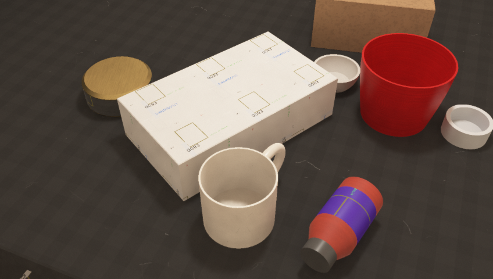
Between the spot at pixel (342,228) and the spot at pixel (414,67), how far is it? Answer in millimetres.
266
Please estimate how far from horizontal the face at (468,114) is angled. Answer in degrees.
90
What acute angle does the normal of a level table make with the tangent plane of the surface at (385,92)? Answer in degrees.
5
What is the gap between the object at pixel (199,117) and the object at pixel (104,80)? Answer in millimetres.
24
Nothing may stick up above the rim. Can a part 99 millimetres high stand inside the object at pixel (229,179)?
no
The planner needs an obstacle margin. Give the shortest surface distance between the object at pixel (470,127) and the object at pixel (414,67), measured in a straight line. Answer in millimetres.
12
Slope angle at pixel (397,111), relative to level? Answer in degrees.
82
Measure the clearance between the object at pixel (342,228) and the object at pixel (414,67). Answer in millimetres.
108
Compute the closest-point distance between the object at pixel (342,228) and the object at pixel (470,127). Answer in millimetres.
148
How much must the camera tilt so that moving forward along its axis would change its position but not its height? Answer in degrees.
45
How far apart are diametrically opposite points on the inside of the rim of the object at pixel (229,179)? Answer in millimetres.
69
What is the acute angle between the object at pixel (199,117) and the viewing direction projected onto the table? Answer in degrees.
52
